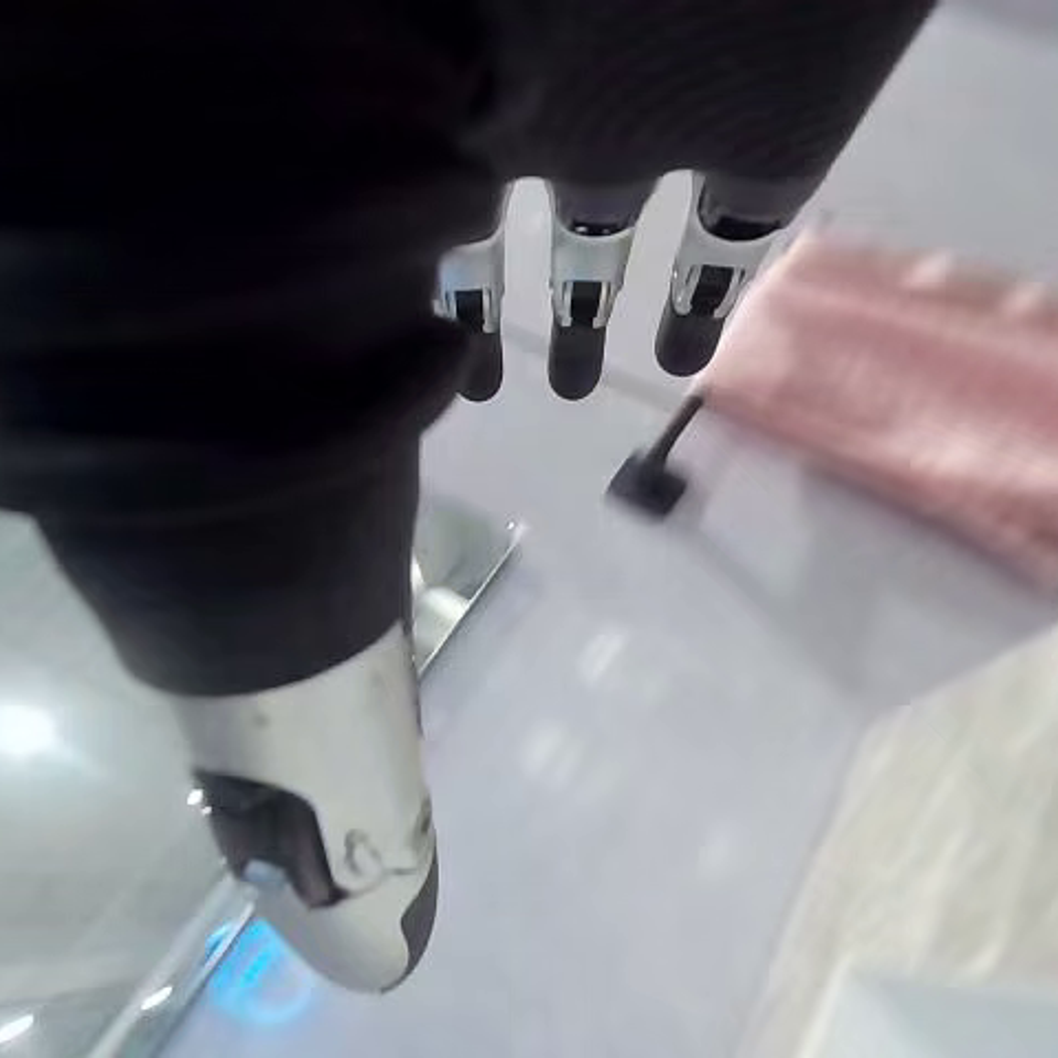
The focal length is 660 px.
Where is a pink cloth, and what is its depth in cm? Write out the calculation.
Pixel: (1012, 413)
Edge pixels: (913, 507), (1032, 284)
Size in the image = √((1032 − 913)² + (507 − 284)²) = 253 px
Physical size ≈ 19.8 cm
Distance from the camera = focal length × physical size ÷ size in the image = 660 × 19.8 ÷ 253 = 51.7 cm
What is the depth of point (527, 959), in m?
0.408
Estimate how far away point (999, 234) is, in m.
0.652
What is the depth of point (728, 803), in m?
0.437
